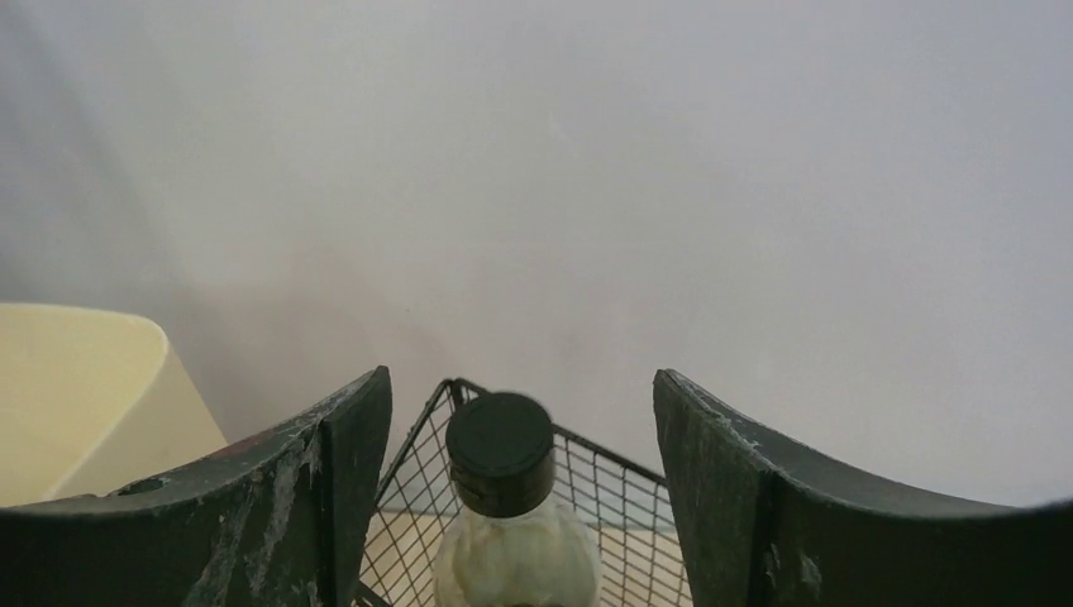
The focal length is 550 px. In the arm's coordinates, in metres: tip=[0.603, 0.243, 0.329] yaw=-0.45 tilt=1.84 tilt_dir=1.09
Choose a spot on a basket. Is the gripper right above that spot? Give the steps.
Basket: pixel (645, 550)
Where the gripper would land: (526, 409)
Error right in the image ~ 0.062 m
Error up in the image ~ 0.127 m (measured in the arm's xy plane; from this camera angle, the point appears below the landing spot)
Image right, in the arm's axes = (cos(yaw), sin(yaw)) = (cos(-0.45), sin(-0.45)) = (0.900, -0.435)
Image up, in the arm's axes = (-sin(yaw), cos(yaw)) = (0.435, 0.900)
Move = error right * image right + error up * image up = 0.062 * (0.900, -0.435) + 0.127 * (0.435, 0.900) = (0.111, 0.087) m
New position = tip + move = (0.603, 0.243) + (0.111, 0.087) = (0.714, 0.330) m
Length of the move = sqrt(0.111**2 + 0.087**2) = 0.141 m
Lined up (within 0.02 m)? 0.141 >= 0.02, so no
